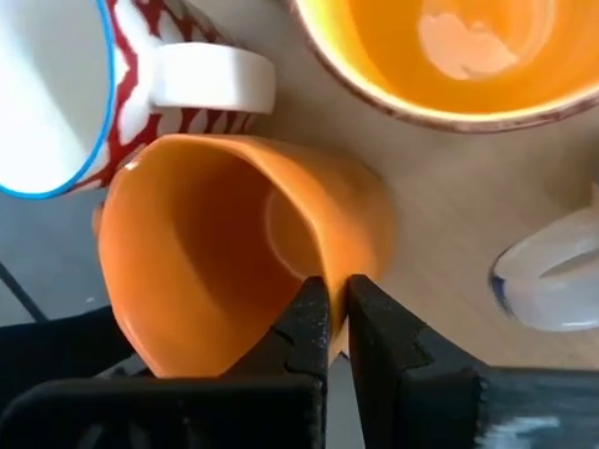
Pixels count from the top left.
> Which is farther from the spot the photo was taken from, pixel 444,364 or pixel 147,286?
Pixel 147,286
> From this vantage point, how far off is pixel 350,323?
Roughly 9.1 cm
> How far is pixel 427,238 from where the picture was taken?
Roughly 19.1 cm
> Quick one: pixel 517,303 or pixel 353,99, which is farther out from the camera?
Pixel 353,99
